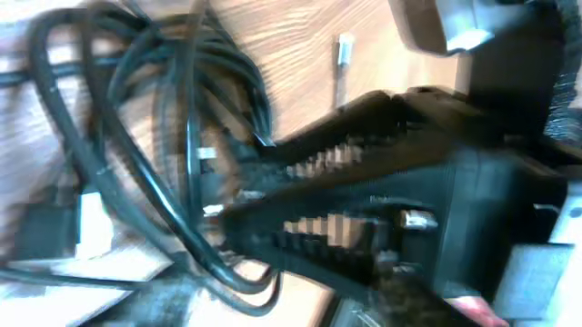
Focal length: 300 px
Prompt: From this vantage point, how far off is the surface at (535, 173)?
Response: roughly 7.4 centimeters

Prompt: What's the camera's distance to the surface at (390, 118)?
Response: roughly 13.1 centimeters

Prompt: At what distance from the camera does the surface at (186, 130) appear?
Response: roughly 14.6 centimeters

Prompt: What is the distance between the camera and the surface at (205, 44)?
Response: roughly 15.5 centimeters

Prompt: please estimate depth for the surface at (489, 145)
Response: roughly 8.0 centimeters

